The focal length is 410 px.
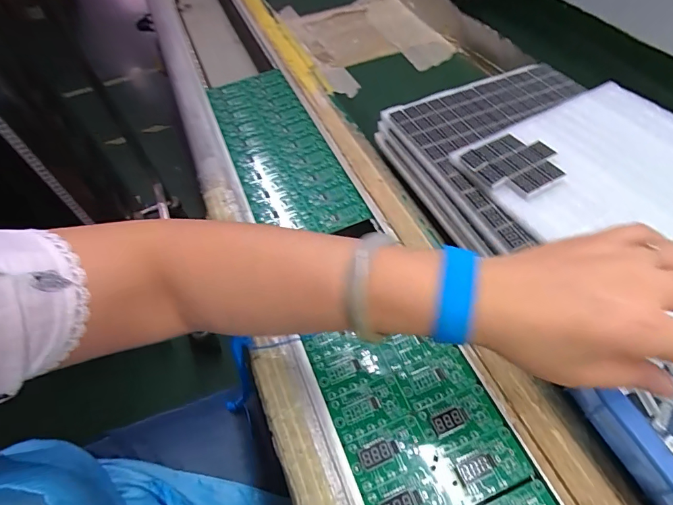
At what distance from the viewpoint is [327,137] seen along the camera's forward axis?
583 millimetres

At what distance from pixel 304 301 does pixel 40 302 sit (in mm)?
140

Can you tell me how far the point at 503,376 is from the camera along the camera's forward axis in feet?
1.100

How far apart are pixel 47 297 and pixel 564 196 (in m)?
0.384

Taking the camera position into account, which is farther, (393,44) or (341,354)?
(393,44)

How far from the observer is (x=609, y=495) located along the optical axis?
11.19 inches

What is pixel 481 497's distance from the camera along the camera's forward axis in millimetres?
297

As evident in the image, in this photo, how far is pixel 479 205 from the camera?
36.8 centimetres

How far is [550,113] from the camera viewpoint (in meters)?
0.428

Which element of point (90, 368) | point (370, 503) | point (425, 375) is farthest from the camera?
point (90, 368)

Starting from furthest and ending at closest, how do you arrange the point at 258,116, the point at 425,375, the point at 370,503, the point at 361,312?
the point at 258,116 > the point at 425,375 > the point at 370,503 > the point at 361,312

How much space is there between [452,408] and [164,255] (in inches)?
9.87

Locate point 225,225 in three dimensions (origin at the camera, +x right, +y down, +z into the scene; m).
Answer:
(-0.077, -0.019, 0.281)

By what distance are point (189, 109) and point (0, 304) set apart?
20.79 inches

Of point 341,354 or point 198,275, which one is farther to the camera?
point 341,354

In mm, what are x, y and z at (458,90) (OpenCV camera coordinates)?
(148, -196, 495)

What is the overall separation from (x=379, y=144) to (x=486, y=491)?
0.379m

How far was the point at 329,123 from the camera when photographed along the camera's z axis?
0.622m

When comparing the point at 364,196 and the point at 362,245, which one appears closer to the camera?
the point at 362,245

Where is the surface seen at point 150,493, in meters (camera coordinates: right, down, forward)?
(-0.190, 0.245, 0.414)

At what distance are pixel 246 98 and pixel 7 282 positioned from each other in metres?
0.563

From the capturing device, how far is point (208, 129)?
627 mm

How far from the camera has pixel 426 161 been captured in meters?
0.423
